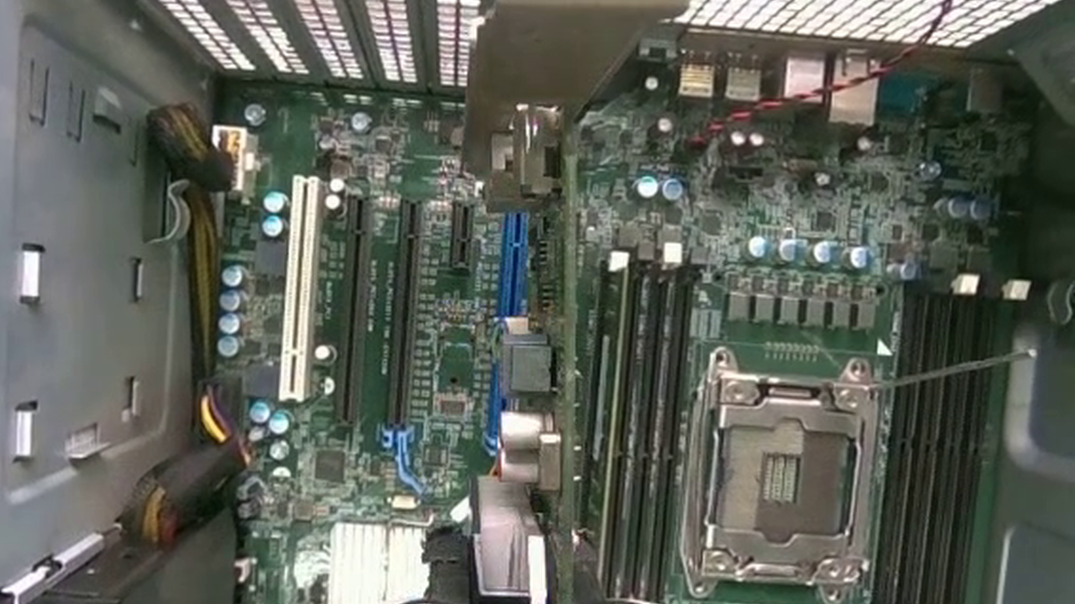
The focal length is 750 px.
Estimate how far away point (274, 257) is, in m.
0.291
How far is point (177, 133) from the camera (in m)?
0.225
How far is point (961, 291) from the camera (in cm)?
28.2
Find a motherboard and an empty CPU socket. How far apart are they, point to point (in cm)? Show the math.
Motherboard: at (375, 352), depth ≈ 29.8 cm
Empty CPU socket: at (781, 473), depth ≈ 30.2 cm
Gap in the image plane ≈ 17.1 cm
Depth gap = 30.2 - 29.8 = 0.4 cm
Total distance = sqrt(gap in the image plane^2 + depth gap^2) = sqrt(17.1^2 + 0.4^2) = 17.1 cm
